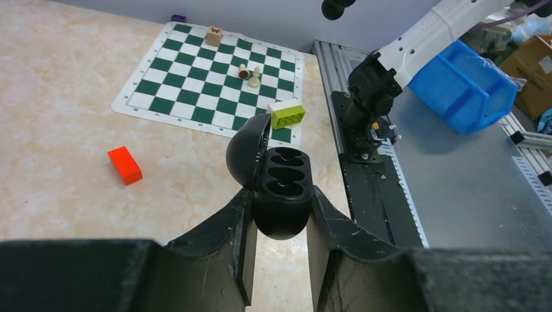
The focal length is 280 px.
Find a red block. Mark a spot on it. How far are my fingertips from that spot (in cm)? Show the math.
Where the fingertips would meet: pixel (280, 192), depth ≈ 14.9 cm
Red block: pixel (121, 158), depth ≈ 39.7 cm
Forward = object depth − fingertip depth = 39.7 − 14.9 = 24.8 cm
Right of the fingertips ≈ -22.6 cm
Down from the fingertips ≈ -1.5 cm
Distance = √(forward² + right² + down²) = √(24.8² + (-22.6)² + (-1.5)²) = 33.6 cm
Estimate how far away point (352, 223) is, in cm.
9.3
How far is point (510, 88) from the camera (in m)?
0.67
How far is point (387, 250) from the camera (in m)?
0.07
